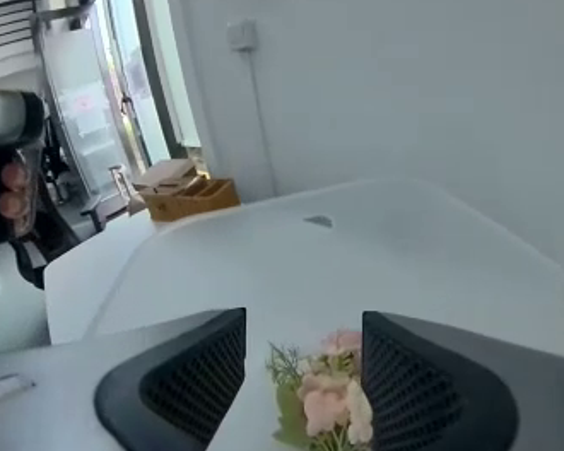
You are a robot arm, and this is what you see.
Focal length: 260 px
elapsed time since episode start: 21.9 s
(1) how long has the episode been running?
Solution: 21.9 s
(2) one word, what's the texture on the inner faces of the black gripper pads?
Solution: Ridged
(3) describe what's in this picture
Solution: A two-fingered gripper with black pads is over a white surface with pink flowers between its fingers, with a brown box by a white wall and a glass door in the background.
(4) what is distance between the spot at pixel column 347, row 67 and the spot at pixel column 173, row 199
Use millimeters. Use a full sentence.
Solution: From the spot at pixel column 347, row 67 to the spot at pixel column 173, row 199 it is 587 millimetres.
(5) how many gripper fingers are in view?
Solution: There are two gripper fingers in view.
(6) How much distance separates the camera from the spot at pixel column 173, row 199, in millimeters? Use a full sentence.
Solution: The distance from the camera to the spot at pixel column 173, row 199 comes out to 723 millimetres.
